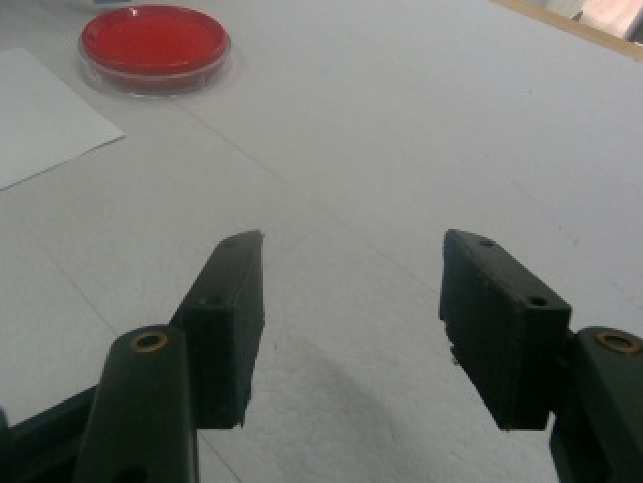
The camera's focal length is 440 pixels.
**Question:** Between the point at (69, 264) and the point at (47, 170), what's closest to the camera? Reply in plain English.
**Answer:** Of the point at (69, 264) and the point at (47, 170), the camera is closer to the point at (69, 264).

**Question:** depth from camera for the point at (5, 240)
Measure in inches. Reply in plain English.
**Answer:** The z-distance from the camera to the point at (5, 240) is 6.1 inches.

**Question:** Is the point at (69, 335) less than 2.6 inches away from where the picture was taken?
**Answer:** No

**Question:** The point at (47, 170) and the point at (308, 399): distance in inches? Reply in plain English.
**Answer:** The straight-line distance between the point at (47, 170) and the point at (308, 399) is 5.7 inches.

